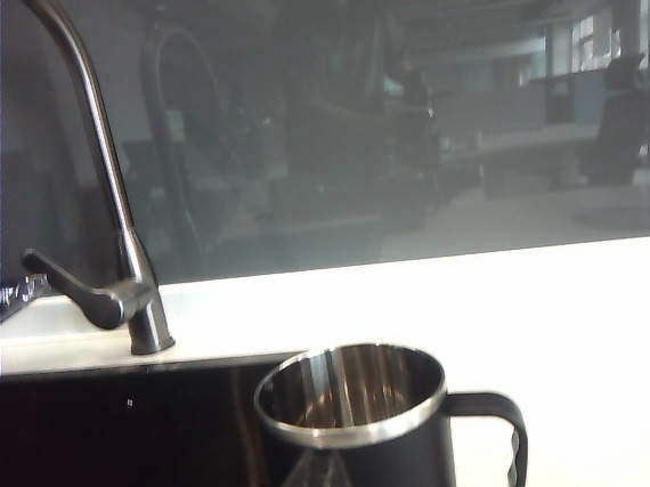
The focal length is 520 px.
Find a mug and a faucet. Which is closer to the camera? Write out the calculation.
Mug: at (371, 404), depth ≈ 26.9 cm
Faucet: at (130, 301), depth ≈ 54.4 cm
Depths: 26.9 < 54.4
Closer: mug
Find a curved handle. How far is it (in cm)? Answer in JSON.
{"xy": [497, 405], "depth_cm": 21.8}
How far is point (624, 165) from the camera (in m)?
0.587
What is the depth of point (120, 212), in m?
0.568
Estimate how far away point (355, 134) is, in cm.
59.6
